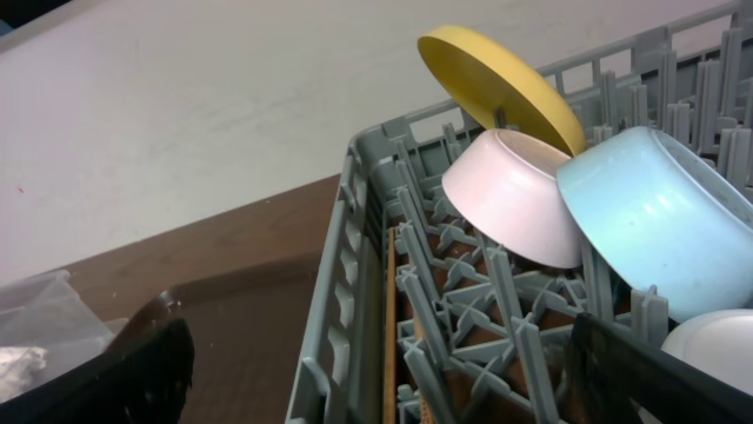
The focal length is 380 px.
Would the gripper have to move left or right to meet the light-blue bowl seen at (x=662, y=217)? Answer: right
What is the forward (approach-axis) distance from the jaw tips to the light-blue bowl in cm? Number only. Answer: 9
